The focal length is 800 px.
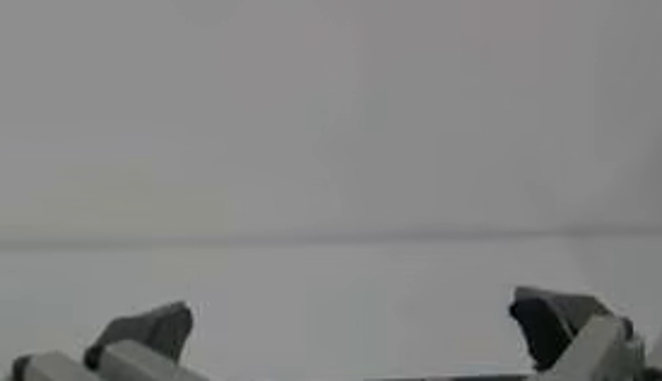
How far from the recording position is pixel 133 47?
1.874ft

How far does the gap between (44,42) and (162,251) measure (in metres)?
0.183

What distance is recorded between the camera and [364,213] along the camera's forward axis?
0.627m

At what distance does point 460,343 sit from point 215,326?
0.507 feet

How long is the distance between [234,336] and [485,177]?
0.233 meters

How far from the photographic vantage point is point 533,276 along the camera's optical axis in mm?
565

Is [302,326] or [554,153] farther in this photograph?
[554,153]

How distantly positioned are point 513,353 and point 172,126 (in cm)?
29.6

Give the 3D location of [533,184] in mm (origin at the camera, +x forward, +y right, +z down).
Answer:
(614, 154, -5)

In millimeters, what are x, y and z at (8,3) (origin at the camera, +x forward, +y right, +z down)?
(559, -234, -135)

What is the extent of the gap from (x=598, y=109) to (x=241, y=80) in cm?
26.5

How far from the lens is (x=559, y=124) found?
594 mm

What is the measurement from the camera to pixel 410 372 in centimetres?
45.7

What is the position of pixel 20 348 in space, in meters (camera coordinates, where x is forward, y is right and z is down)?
(0.498, -0.194, 0.098)

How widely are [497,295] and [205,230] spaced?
23.4cm

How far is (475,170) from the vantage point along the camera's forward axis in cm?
61.0

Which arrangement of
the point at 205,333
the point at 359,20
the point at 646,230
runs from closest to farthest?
the point at 205,333
the point at 359,20
the point at 646,230

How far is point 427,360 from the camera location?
1.541 feet

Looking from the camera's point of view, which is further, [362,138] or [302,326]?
[362,138]

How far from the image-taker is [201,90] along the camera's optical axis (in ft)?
1.920

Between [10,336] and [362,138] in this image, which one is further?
[362,138]

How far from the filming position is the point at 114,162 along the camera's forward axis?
0.610 m

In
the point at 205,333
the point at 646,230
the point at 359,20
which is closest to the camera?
the point at 205,333
